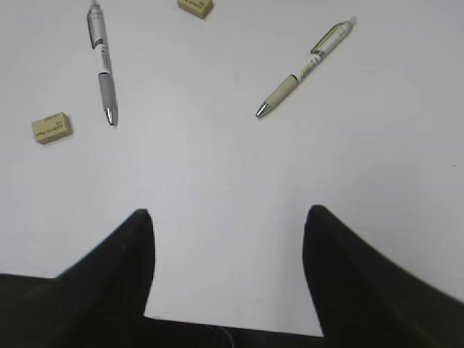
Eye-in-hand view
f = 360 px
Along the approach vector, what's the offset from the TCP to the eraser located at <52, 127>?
236 mm along the approach axis.
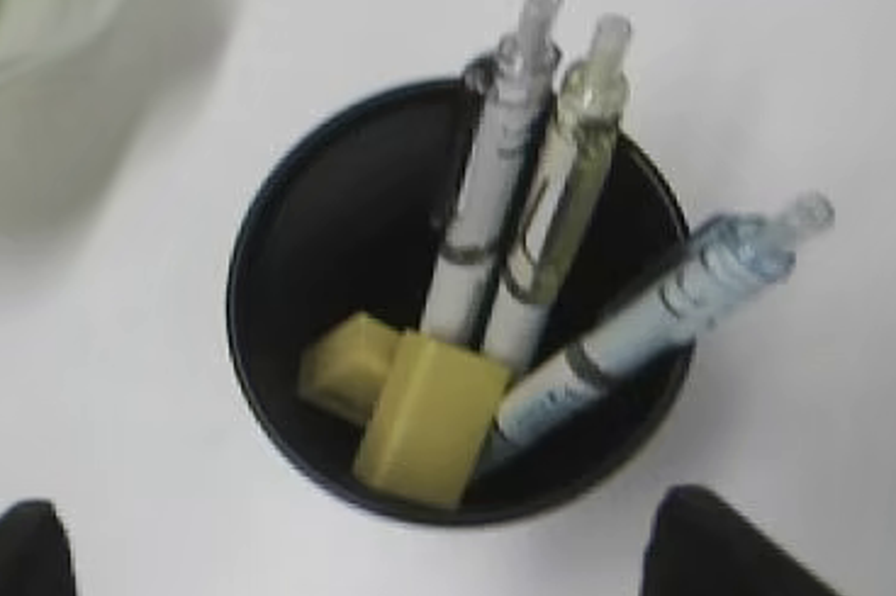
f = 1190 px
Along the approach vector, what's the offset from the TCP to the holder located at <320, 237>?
132 mm along the approach axis.
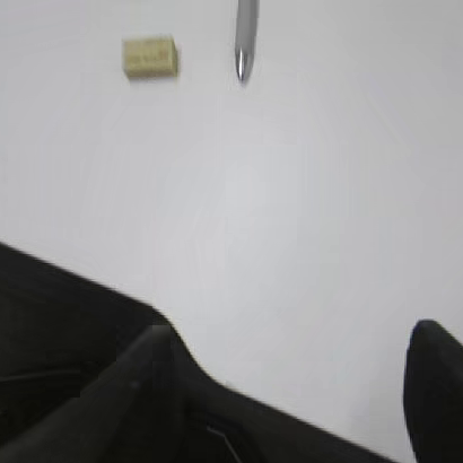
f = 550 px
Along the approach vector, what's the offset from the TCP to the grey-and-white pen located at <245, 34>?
280 mm along the approach axis.
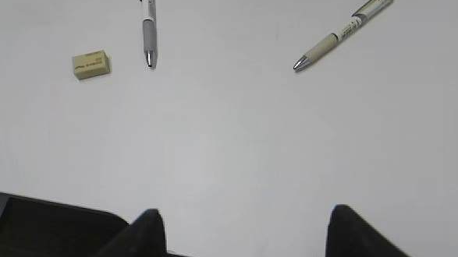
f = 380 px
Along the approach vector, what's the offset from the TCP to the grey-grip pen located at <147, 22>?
323 mm along the approach axis.
